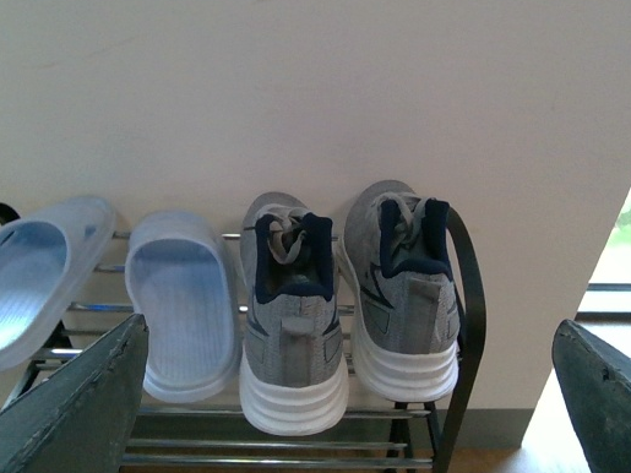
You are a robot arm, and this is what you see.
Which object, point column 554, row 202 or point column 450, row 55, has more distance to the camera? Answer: Of point column 554, row 202 and point column 450, row 55, the one sitting further away is point column 554, row 202.
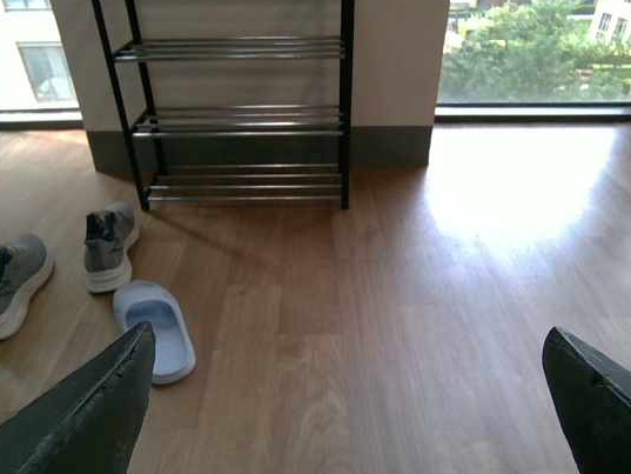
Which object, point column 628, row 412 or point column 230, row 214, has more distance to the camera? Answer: Of point column 628, row 412 and point column 230, row 214, the one sitting further away is point column 230, row 214.
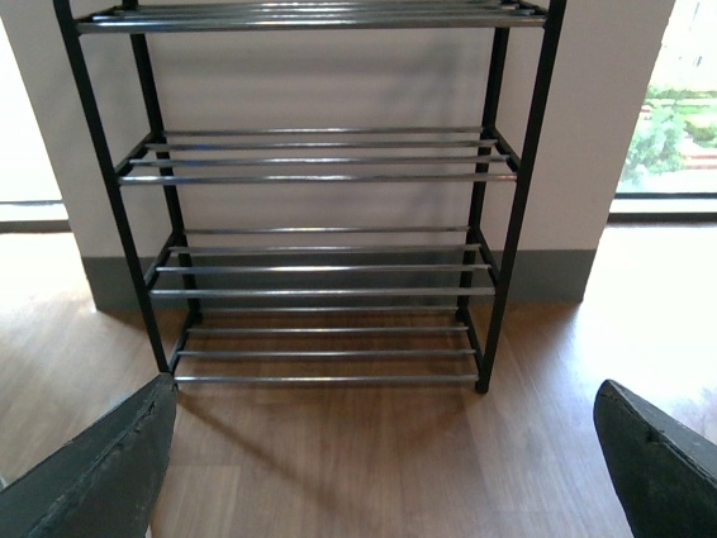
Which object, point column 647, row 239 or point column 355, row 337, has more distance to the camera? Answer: Of point column 647, row 239 and point column 355, row 337, the one sitting further away is point column 647, row 239.
